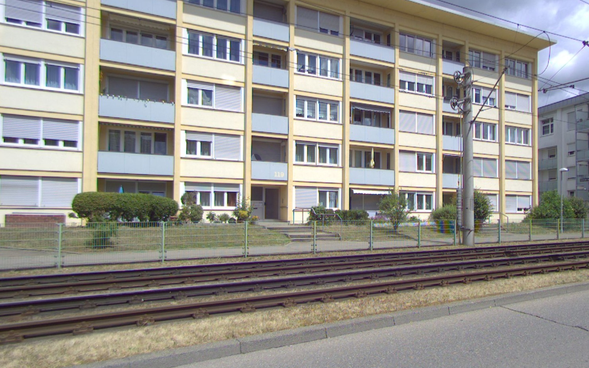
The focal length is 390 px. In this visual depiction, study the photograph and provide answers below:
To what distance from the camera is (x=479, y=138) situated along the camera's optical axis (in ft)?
95.4

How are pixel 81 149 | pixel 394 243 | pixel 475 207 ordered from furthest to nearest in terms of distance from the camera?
pixel 475 207
pixel 81 149
pixel 394 243

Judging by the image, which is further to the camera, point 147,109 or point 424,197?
point 424,197

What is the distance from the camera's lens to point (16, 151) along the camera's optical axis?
18.6 metres

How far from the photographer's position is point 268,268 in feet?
32.4

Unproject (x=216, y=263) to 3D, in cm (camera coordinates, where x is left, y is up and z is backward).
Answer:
(211, -207, -1074)

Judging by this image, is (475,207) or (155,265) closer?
(155,265)

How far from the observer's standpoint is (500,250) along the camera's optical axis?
1389 centimetres

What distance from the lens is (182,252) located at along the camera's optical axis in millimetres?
12666

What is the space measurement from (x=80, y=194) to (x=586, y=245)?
72.5ft

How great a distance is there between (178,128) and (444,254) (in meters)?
14.8

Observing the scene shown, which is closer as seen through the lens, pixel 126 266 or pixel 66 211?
pixel 126 266

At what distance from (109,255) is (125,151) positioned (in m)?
9.16

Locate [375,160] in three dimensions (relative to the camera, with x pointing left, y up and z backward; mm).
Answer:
(-5793, 1582, -27747)

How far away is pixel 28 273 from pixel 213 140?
13085mm

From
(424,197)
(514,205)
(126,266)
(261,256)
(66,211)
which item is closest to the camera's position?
(126,266)

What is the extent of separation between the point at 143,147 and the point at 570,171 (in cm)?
4559

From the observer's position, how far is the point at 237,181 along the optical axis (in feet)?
73.2

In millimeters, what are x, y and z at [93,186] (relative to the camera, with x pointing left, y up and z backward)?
(9552, -142, -19494)

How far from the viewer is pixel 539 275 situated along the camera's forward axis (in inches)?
329

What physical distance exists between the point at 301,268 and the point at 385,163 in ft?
59.5

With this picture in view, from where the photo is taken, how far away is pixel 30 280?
885 cm

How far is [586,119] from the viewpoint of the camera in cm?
3972
